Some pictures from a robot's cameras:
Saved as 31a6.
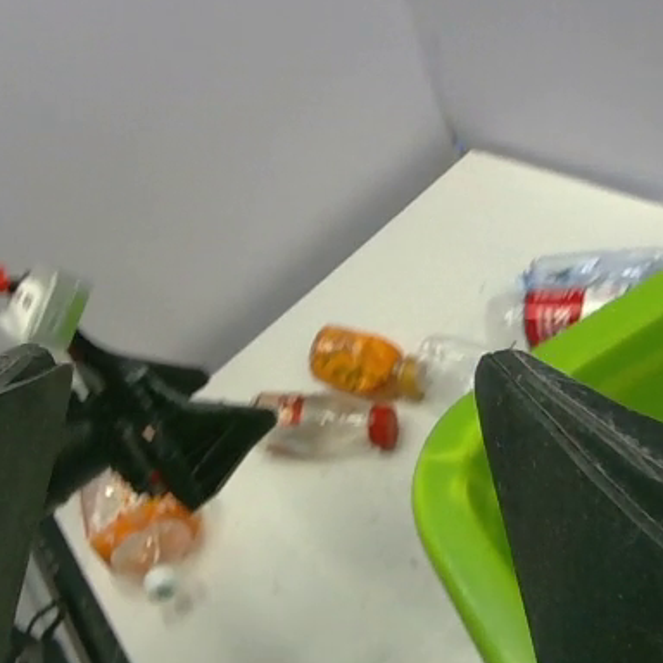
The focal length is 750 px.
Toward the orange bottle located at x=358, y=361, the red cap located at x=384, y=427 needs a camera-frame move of 0.019 metres to the left, 0.055 metres up and 0.051 metres forward.
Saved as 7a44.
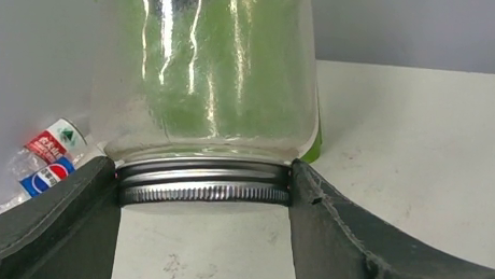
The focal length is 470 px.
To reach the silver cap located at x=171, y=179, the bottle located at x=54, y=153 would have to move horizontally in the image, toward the right.
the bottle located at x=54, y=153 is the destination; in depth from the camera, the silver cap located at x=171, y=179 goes farther
